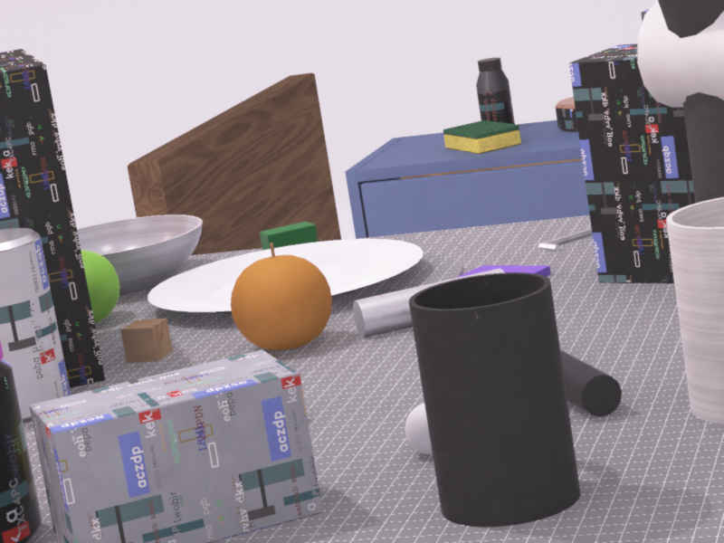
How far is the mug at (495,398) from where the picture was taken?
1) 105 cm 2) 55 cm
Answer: 1
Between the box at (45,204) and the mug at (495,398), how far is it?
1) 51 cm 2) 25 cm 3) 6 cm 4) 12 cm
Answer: 1
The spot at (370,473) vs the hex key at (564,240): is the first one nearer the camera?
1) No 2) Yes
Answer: 2
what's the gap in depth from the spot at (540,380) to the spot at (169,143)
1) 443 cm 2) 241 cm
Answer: 2
